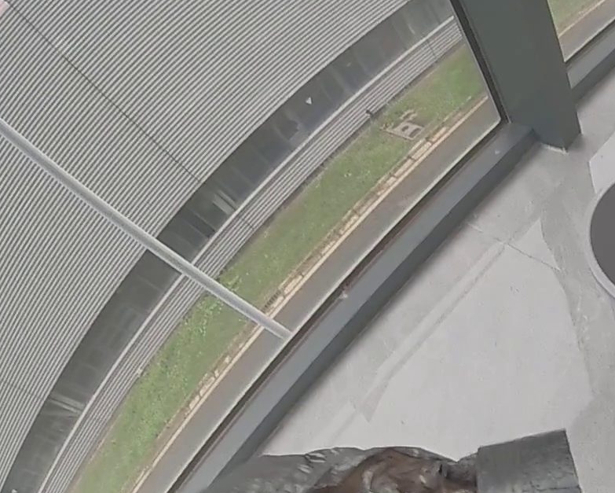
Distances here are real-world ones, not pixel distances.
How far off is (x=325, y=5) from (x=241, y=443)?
813 millimetres

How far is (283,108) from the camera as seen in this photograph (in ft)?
2.286

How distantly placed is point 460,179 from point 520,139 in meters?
0.160

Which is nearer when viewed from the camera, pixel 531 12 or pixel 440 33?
pixel 531 12

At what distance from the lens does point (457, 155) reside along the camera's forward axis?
33.85 inches

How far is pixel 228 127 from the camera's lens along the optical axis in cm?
67.3

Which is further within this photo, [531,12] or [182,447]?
[182,447]

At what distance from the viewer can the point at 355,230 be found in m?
0.834

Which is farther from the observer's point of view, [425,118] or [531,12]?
[425,118]

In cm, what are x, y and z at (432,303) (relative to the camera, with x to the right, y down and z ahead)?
(23.2, 10.4, 74.2)

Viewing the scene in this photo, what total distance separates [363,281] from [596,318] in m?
0.458

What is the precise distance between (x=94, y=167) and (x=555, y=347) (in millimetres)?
744

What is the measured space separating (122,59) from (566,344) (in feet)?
2.535

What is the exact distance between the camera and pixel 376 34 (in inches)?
27.65

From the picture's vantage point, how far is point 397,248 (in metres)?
0.828

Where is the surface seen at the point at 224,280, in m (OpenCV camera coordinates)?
(-0.151, 0.058, 0.763)

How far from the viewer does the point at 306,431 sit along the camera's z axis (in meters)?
0.757

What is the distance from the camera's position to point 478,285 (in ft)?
2.286

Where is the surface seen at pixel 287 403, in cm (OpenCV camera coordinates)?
(-5.0, 31.0, 79.8)

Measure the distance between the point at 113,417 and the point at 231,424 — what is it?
240 millimetres

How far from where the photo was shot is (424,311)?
74.2cm
